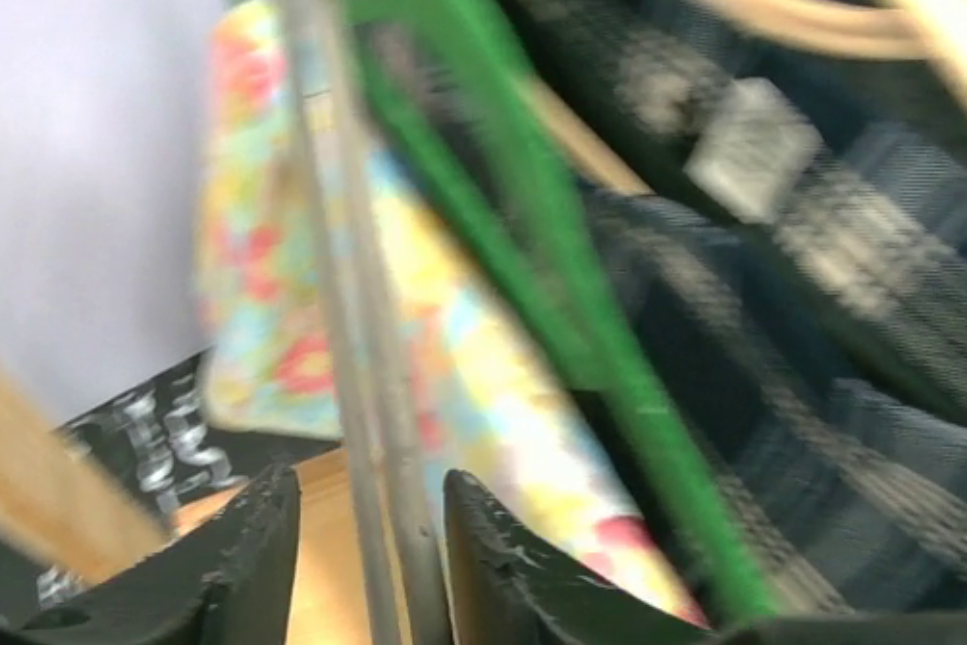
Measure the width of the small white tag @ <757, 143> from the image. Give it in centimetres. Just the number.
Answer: 3.3
